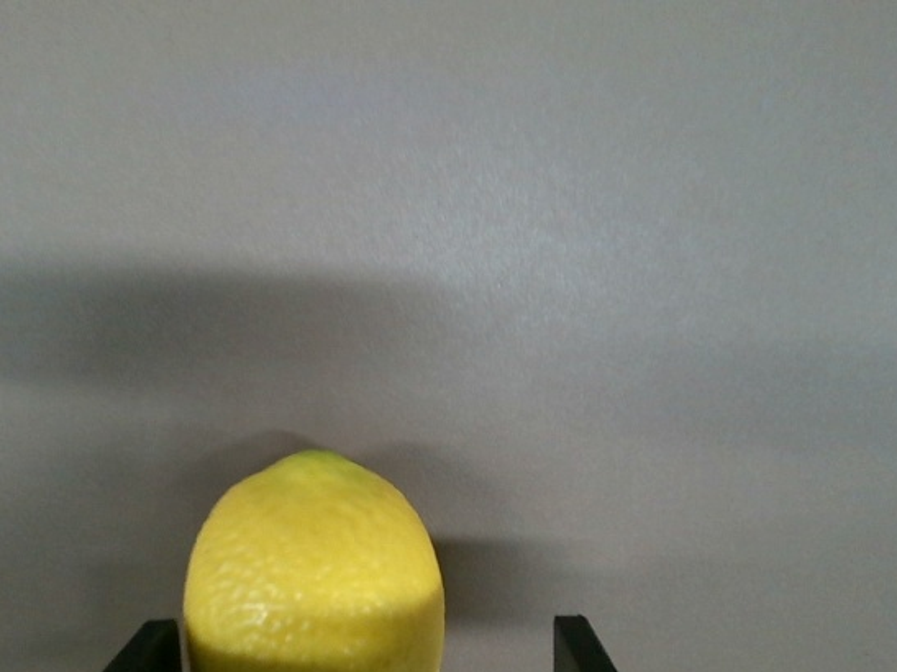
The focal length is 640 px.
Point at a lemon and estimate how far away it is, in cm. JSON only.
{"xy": [314, 589], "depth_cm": 13.1}
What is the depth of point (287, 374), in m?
0.17
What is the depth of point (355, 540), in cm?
13.9
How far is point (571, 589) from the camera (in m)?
0.19
